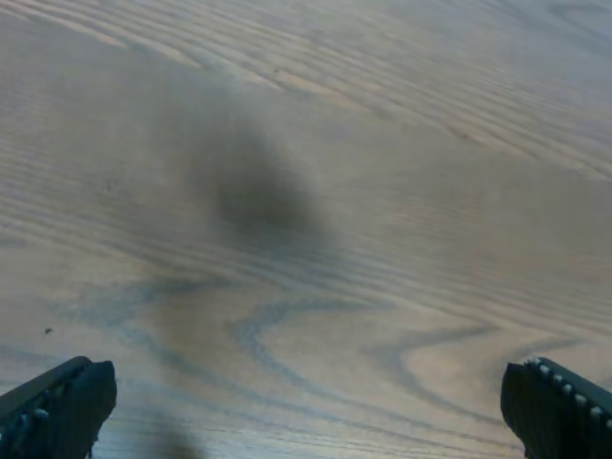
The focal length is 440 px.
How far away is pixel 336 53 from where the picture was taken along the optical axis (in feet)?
1.383

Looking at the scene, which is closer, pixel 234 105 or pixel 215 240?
pixel 215 240

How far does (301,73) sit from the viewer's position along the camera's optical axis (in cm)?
40.2

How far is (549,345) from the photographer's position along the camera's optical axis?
1.198 ft

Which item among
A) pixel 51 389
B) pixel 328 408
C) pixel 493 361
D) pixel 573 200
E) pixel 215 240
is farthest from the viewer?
pixel 573 200

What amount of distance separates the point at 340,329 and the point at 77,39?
313 mm

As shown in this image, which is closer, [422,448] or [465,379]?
[422,448]

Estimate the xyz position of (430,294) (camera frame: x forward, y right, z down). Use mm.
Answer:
(353, 101, 53)

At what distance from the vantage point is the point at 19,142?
31.2cm

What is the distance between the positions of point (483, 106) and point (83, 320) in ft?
1.350

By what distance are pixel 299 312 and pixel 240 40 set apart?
25.1cm

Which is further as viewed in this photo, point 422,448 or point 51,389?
point 422,448

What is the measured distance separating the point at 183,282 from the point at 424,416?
0.655 ft

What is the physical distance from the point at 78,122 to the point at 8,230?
9.4 centimetres

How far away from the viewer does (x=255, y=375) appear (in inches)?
11.67

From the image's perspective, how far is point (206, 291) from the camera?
12.15 inches

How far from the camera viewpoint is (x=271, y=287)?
32.2cm

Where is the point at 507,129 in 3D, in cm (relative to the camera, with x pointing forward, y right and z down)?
(44.6, 20.9, -10.3)

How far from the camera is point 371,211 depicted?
367 mm

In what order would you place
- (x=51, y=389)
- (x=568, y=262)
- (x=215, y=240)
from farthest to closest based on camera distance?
(x=568, y=262)
(x=215, y=240)
(x=51, y=389)

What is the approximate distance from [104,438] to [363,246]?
0.221 meters

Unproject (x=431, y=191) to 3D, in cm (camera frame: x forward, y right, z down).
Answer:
(39.2, 11.3, -3.4)

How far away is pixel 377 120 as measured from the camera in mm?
405
